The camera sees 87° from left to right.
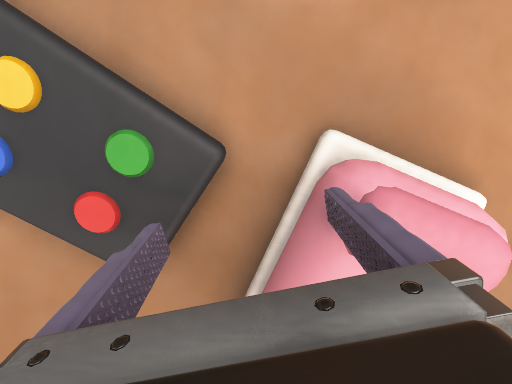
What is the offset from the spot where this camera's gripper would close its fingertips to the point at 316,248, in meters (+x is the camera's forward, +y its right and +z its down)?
(0.012, 0.051, 0.021)

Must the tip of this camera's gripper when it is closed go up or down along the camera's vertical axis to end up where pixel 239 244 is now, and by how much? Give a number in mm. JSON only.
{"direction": "down", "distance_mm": 32}

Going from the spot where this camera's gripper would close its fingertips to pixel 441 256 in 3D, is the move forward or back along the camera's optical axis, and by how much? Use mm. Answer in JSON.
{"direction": "back", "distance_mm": 95}

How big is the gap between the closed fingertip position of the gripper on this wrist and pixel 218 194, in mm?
76

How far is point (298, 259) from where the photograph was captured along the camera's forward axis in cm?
20.5

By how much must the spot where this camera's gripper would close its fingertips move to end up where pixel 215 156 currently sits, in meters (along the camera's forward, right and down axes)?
(0.034, -0.025, -0.049)

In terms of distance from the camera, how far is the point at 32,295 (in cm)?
27.8

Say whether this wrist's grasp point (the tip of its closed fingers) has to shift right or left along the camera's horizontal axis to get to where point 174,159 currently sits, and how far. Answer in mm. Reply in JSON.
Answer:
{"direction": "left", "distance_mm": 58}

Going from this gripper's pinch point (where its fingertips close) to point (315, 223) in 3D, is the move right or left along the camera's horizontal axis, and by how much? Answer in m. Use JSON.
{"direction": "right", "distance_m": 0.051}

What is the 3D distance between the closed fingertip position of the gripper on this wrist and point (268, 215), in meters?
0.079

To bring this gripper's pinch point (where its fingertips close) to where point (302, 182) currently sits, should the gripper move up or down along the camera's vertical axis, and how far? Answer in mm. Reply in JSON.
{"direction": "up", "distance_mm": 29}

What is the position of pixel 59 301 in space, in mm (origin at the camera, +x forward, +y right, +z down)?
(282, -205, 114)

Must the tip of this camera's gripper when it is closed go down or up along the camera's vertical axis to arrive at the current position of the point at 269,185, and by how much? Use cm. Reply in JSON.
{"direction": "up", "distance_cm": 2.6}

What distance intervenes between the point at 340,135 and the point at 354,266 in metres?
0.104

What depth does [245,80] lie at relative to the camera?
0.223m

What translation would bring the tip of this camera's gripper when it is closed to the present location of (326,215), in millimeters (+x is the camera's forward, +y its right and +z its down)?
(8, 57, -4)

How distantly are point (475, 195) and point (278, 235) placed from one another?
0.180 meters

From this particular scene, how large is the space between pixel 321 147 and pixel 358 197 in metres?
0.062

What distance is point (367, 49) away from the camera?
8.64 inches

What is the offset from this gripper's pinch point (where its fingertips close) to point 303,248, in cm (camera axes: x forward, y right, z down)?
(1.9, 4.3, 2.2)
